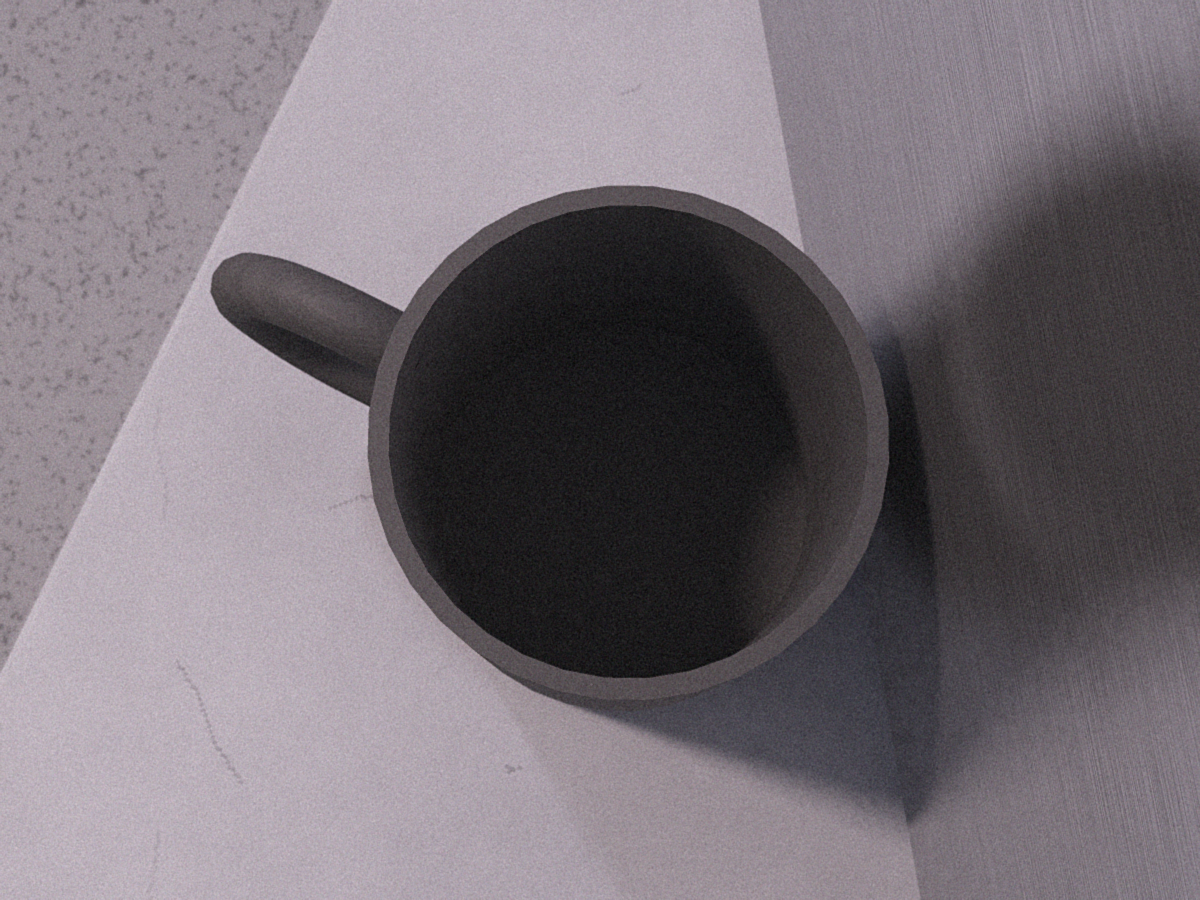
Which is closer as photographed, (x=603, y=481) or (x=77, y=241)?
(x=603, y=481)

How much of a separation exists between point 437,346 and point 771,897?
0.122m

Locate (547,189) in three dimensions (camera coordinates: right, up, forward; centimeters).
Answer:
(-1.0, 5.0, 36.1)

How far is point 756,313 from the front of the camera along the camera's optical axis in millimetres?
307

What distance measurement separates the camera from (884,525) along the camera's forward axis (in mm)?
317

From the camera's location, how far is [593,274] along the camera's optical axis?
0.312 metres

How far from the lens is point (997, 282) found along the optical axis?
0.709ft

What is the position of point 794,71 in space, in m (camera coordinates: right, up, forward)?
(0.035, 0.067, 0.337)

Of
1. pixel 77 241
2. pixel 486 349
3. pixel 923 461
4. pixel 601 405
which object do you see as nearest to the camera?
pixel 923 461

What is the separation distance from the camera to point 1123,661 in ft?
0.622

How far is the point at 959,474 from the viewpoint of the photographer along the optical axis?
0.252 metres

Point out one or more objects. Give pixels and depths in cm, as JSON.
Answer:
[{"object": "mug", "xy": [604, 435], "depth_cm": 34.9}]

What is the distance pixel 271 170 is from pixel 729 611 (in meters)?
0.121

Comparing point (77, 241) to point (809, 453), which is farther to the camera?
point (77, 241)

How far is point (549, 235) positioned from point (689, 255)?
0.084 feet

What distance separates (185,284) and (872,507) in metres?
0.764

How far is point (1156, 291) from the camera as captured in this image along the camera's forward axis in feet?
0.533

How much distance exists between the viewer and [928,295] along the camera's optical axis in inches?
10.01
